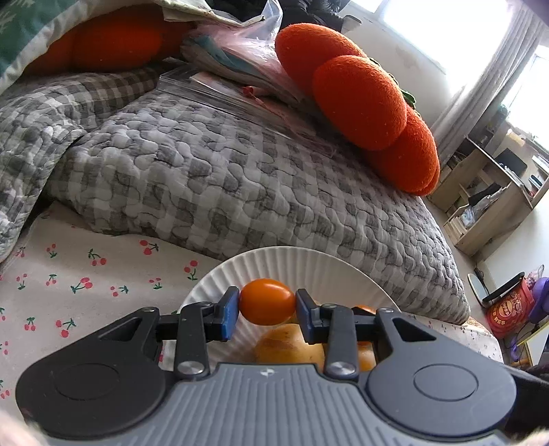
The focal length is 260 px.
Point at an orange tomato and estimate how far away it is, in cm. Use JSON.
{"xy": [267, 302], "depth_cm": 13.7}
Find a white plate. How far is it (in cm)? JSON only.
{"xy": [330, 281], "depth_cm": 21.3}
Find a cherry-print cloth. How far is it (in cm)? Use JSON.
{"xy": [69, 279], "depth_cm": 15.0}
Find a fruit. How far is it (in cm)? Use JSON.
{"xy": [283, 344], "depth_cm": 14.7}
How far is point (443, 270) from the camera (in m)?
0.29
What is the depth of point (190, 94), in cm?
26.9
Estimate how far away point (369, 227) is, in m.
0.25
